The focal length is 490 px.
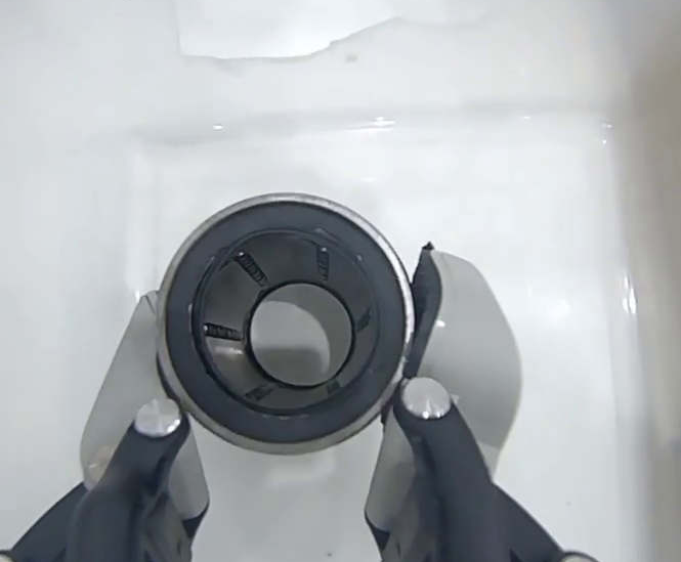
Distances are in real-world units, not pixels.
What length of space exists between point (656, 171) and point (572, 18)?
0.06 metres

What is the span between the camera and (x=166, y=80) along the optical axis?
0.14 meters

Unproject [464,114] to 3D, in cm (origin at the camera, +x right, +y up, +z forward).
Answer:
(4.2, 5.8, 17.3)

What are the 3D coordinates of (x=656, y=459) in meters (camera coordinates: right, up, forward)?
(0.102, -0.057, 0.158)

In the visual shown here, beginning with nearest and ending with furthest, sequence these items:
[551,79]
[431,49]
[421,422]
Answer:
[421,422], [431,49], [551,79]

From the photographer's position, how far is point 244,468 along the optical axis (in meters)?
0.16

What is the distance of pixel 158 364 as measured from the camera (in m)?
0.10

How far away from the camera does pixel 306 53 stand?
139 mm

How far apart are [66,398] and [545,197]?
0.581ft

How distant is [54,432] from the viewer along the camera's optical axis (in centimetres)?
15.6

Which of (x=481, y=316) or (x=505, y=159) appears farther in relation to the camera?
(x=505, y=159)

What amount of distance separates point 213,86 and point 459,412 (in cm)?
12.1

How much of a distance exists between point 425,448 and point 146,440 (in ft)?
0.15

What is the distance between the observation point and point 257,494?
15.8 cm

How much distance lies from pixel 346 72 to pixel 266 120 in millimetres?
35

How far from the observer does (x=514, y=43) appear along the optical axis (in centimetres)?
14.5

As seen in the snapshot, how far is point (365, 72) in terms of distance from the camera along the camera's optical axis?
0.15 m

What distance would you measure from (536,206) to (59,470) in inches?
7.25

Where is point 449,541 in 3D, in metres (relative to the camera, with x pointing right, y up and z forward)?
(0.015, -0.036, 0.068)

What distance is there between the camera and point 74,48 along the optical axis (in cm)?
12.3

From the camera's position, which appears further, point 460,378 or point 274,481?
point 274,481

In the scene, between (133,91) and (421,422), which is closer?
(421,422)

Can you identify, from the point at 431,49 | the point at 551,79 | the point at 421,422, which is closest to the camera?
the point at 421,422
